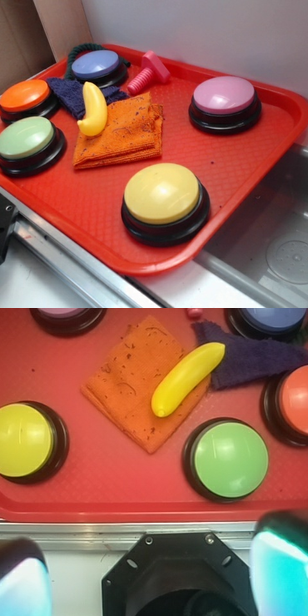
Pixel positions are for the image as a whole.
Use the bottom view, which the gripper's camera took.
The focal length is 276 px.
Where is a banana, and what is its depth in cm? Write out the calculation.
Pixel: (186, 379)
Edge pixels: (152, 411), (218, 343)
Size in the image = √((218 - 152)² + (411 - 343)²) = 95 px
Real size ≈ 8.7 cm
Distance = focal length × real size / size in the image = 276 × 8.7 / 95 = 25.3 cm
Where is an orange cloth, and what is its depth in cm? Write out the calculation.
Pixel: (131, 391)
Edge pixels: (113, 422), (181, 347)
Size in the image = √((181 - 113)² + (422 - 347)²) = 101 px
Real size ≈ 10.2 cm
Distance = focal length × real size / size in the image = 276 × 10.2 / 101 = 27.9 cm
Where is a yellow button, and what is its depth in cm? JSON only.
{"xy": [18, 440], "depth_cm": 25.0}
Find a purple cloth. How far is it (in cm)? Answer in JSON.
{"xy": [255, 359], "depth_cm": 27.2}
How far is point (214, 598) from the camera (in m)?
0.187
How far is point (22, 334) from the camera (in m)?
0.288
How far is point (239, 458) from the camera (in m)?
0.253
